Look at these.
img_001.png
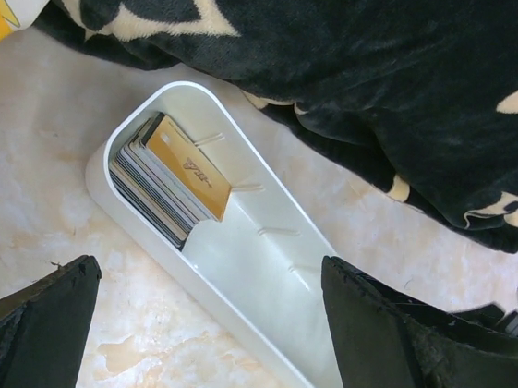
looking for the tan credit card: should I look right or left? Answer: left
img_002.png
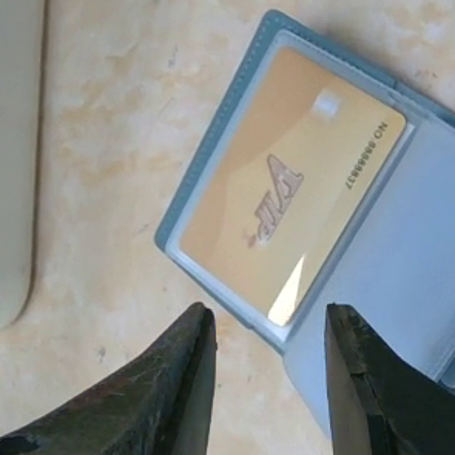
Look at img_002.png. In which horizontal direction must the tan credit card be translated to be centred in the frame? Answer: left
